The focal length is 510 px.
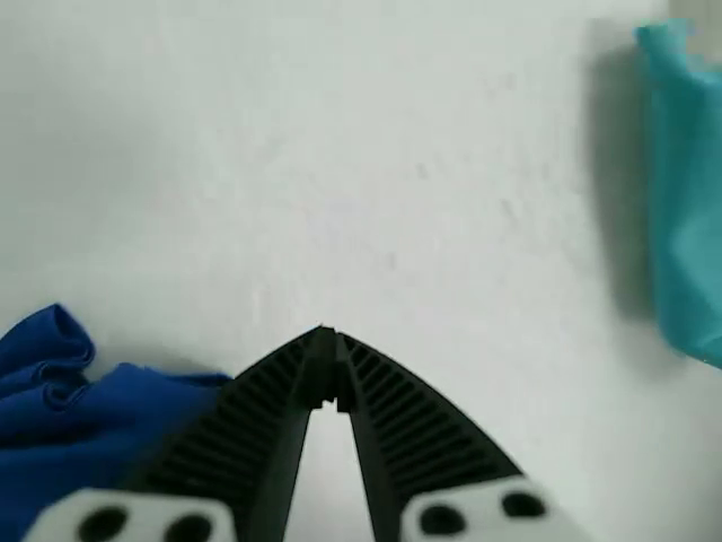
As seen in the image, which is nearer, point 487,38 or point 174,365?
point 487,38

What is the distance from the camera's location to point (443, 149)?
0.21 meters

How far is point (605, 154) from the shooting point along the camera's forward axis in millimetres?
207

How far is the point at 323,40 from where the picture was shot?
200mm

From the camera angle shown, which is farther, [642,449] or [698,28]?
[642,449]

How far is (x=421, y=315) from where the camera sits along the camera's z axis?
0.23 meters

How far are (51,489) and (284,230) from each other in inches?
5.88

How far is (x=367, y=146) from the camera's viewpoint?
210 millimetres

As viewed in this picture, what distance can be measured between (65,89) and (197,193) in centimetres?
6.6

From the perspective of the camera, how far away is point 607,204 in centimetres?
21.2

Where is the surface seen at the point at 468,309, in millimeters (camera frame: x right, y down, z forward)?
(49, 17, 228)

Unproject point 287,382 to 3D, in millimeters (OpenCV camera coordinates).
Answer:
(-15, 23, 108)

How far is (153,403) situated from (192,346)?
0.03 metres

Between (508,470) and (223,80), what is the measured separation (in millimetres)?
182

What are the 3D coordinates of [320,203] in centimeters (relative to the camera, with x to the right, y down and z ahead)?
(-1.7, -2.9, 21.8)

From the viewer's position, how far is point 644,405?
23.7 cm

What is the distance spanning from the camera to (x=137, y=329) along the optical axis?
23.8cm

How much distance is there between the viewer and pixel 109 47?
0.20m

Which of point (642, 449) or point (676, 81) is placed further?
point (642, 449)

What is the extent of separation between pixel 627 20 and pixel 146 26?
0.609ft

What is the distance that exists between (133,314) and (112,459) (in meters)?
0.06
